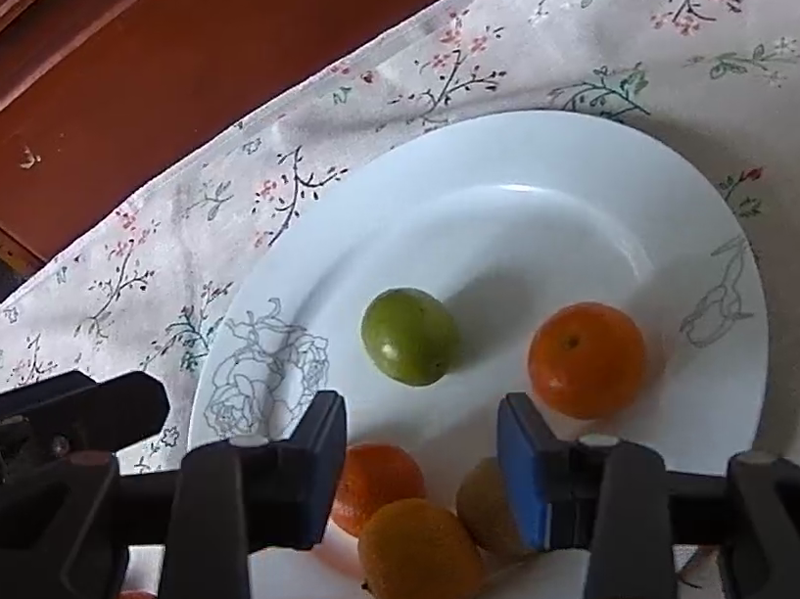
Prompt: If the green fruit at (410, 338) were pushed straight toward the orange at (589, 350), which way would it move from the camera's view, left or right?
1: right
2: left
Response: 1

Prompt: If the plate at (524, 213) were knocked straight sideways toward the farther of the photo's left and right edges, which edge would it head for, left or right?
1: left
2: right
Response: 1

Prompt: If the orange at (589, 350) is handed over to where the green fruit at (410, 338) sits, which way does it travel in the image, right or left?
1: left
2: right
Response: 1

